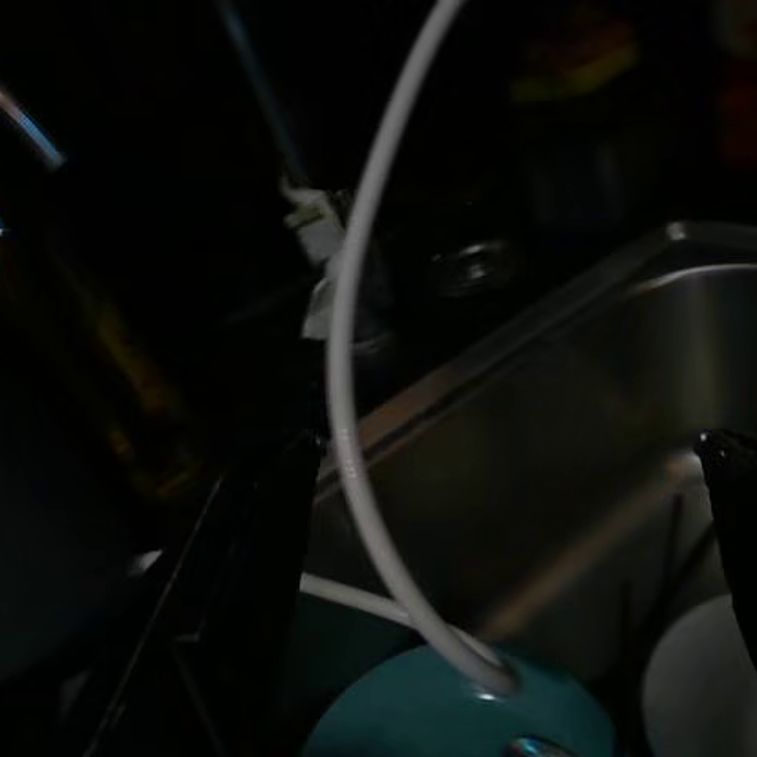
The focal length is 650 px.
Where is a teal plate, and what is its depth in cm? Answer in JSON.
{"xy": [459, 718], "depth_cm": 41.2}
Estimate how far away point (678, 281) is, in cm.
47.6
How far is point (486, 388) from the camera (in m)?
0.424
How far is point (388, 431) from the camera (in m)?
0.404
